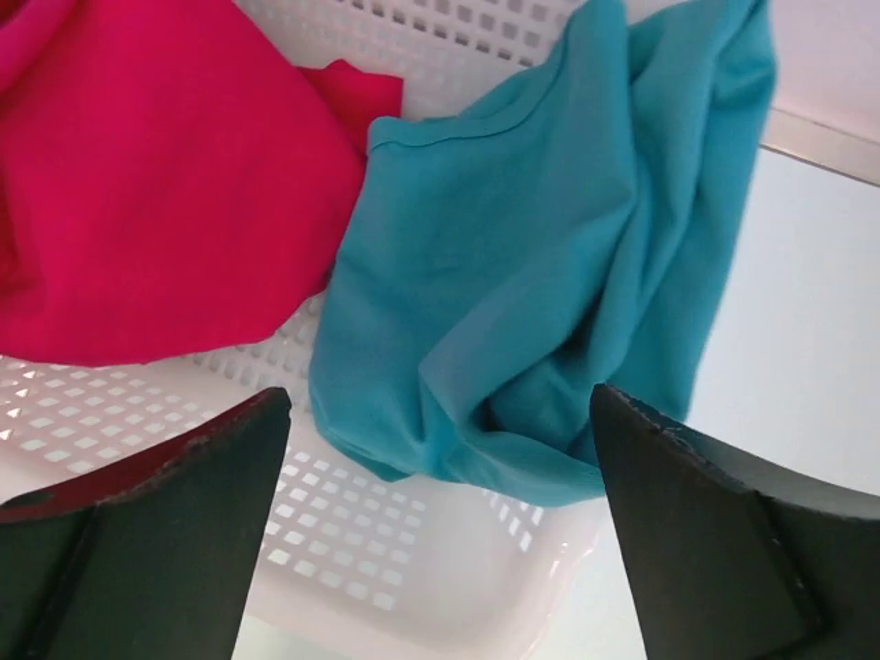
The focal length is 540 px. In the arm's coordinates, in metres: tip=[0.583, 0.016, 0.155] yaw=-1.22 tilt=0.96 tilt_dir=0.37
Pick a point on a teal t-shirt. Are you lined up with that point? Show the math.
Teal t-shirt: pixel (469, 323)
Going straight down, the gripper lands at: (441, 395)
Offset right in the picture ≈ 0.009 m
Offset up in the picture ≈ 0.023 m
Picture right, in the arm's axes = (cos(yaw), sin(yaw)) = (cos(-1.22), sin(-1.22)) = (0.344, -0.939)
Picture up, in the arm's axes = (-sin(yaw), cos(yaw)) = (0.939, 0.344)
Move = offset right × picture right + offset up × picture up = 0.009 × (0.344, -0.939) + 0.023 × (0.939, 0.344) = (0.025, -0.001) m
New position = tip + move = (0.583, 0.016) + (0.025, -0.001) = (0.608, 0.015) m
Distance to move = √(0.025² + (-0.001)²) = 0.025 m
Lined up (within 0.02 m)? 0.025 ≥ 0.02, so no
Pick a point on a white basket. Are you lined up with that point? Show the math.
White basket: pixel (414, 569)
Going straight down, the gripper lands at: (441, 395)
Offset right in the picture ≈ -0.014 m
Offset up in the picture ≈ -0.071 m
Picture right, in the arm's axes = (cos(yaw), sin(yaw)) = (cos(-1.22), sin(-1.22)) = (0.344, -0.939)
Picture up, in the arm's axes = (-sin(yaw), cos(yaw)) = (0.939, 0.344)
Move = offset right × picture right + offset up × picture up = -0.014 × (0.344, -0.939) + (-0.071) × (0.939, 0.344) = (-0.071, -0.011) m
New position = tip + move = (0.583, 0.016) + (-0.071, -0.011) = (0.512, 0.005) m
Distance to move = √((-0.071)² + (-0.011)²) = 0.072 m
Lined up (within 0.02 m)? 0.072 ≥ 0.02, so no
